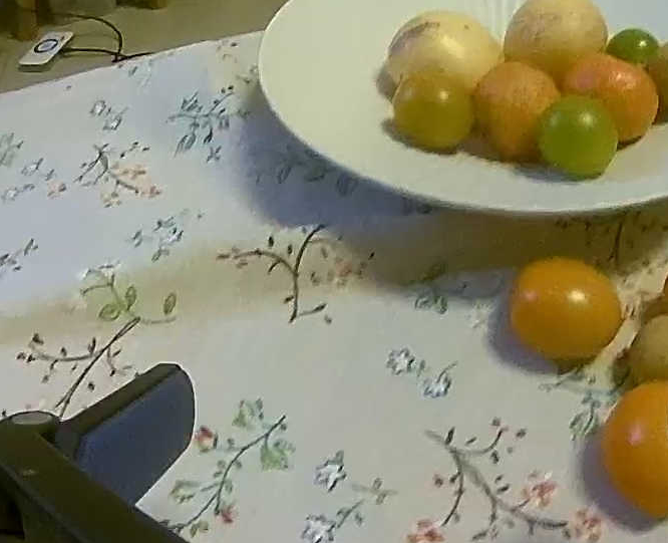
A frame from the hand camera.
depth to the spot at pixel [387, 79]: 32 centimetres.
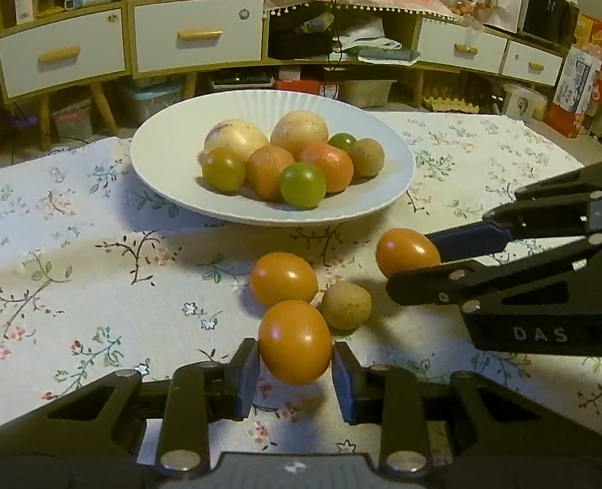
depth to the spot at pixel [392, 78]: 129 centimetres.
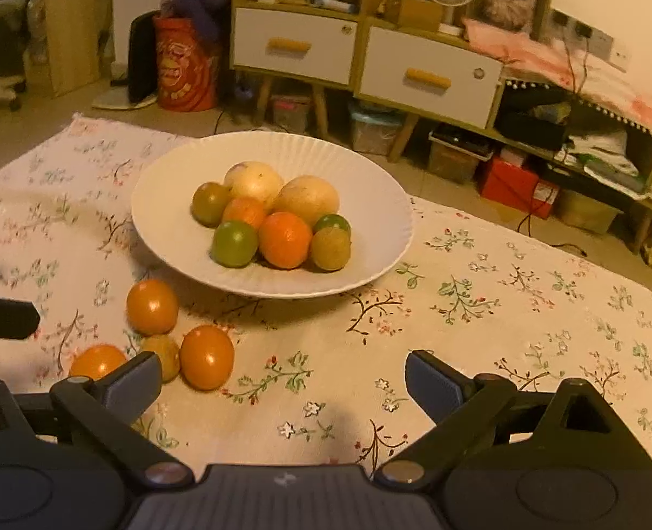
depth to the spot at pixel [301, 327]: 25 centimetres.
